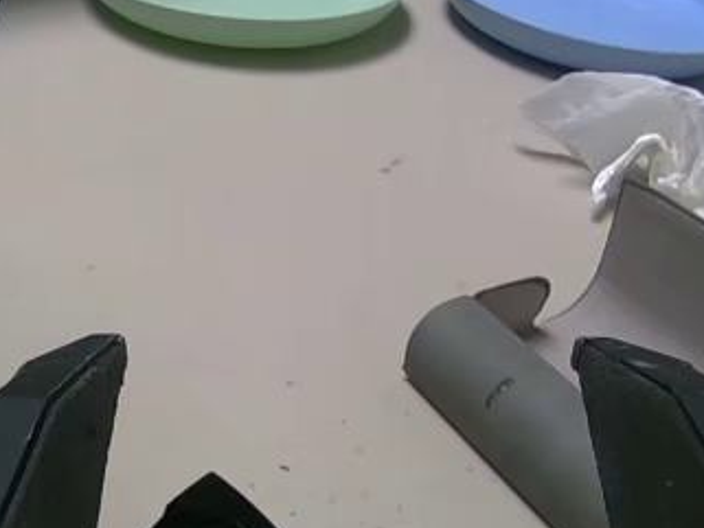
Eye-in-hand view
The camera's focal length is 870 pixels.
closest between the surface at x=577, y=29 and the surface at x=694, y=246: surface at x=694, y=246
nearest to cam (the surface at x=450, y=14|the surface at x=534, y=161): surface at x=534, y=161
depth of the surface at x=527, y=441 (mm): 237
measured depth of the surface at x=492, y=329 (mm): 255
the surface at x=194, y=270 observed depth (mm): 294
